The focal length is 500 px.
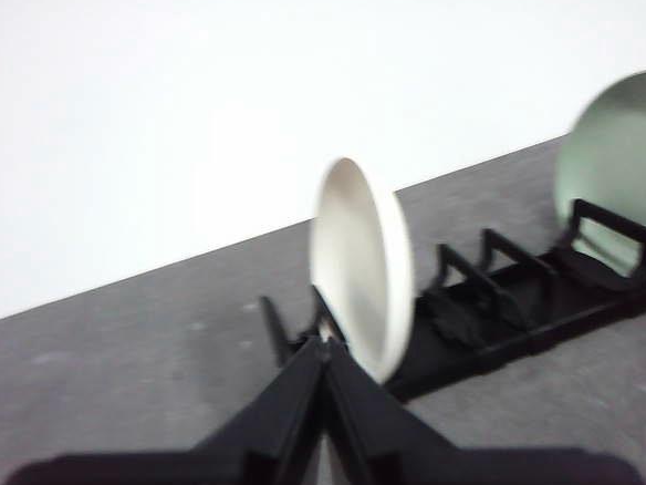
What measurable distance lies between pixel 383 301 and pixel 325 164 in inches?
16.17

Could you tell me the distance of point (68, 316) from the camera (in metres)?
0.682

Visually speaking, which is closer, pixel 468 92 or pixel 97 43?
pixel 97 43

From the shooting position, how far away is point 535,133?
86.9 cm

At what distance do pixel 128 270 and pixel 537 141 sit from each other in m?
0.706

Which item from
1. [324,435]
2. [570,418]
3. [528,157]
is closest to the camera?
[324,435]

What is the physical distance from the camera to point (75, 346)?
0.613 metres

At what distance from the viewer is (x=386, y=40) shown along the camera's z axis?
2.402 ft

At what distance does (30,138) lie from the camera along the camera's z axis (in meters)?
0.649

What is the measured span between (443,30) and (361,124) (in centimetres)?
17.9

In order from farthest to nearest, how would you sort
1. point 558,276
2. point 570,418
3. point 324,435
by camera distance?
point 558,276 → point 570,418 → point 324,435

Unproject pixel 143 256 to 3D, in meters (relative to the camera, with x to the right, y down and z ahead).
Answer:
(-0.269, 0.021, 0.752)

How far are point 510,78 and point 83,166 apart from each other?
2.150 ft

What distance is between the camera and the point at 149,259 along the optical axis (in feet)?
2.481

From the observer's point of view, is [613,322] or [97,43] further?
[97,43]

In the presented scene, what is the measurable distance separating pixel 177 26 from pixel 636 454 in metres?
0.657

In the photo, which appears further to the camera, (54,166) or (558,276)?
(54,166)

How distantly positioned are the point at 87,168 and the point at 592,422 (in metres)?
0.646

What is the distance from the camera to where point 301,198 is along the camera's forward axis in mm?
791

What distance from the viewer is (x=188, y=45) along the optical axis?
66.1 centimetres

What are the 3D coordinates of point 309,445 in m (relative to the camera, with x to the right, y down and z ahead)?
(-0.003, 0.040, 0.099)

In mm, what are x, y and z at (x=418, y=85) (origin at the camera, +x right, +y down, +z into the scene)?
(146, -239, 774)

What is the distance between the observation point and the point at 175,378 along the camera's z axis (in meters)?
0.521
